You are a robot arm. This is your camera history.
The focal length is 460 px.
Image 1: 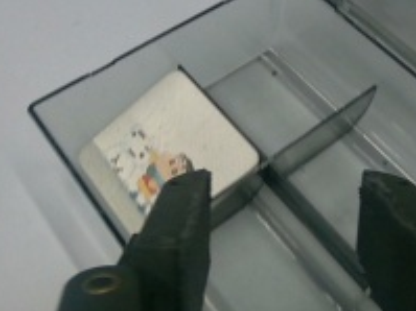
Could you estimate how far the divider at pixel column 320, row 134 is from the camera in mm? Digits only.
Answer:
184
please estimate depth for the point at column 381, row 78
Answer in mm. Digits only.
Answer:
217
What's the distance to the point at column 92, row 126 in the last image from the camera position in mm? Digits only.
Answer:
188
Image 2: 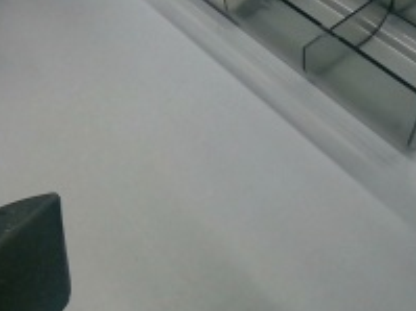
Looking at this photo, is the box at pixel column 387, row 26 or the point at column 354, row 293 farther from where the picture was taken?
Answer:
box at pixel column 387, row 26
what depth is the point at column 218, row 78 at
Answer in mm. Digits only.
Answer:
234
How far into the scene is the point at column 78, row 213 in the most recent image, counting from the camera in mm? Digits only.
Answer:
203
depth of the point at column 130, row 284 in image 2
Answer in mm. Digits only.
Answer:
181
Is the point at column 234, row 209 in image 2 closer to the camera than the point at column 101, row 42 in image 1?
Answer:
Yes.
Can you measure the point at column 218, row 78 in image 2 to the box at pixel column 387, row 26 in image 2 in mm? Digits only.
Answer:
91
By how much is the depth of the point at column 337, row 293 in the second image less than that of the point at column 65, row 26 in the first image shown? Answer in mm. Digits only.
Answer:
84
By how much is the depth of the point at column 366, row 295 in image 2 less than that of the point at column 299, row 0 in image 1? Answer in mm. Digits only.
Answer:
42
